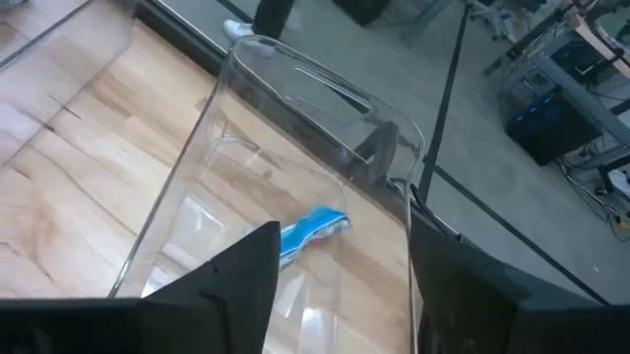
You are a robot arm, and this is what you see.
<question>How far away from the viewer does the spot at pixel (236,324) sit?</question>
<answer>roughly 6.5 centimeters</answer>
<question>Which one is farther, camera-wise: the spot at pixel (430,132) or the spot at pixel (232,269)?</question>
<answer>the spot at pixel (430,132)</answer>
<question>i need the depth for the spot at pixel (458,112)</question>
<answer>roughly 242.5 centimeters</answer>
<question>Given the spot at pixel (51,202) and the spot at pixel (568,194), return the one farther from the camera.</question>
<answer>the spot at pixel (568,194)</answer>
<question>Depth of the spot at pixel (144,133) from the viewer?</question>
<answer>roughly 27.2 centimeters</answer>
<question>The spot at pixel (144,133) is how far from the spot at pixel (430,132)?</question>
<answer>roughly 203.8 centimeters</answer>
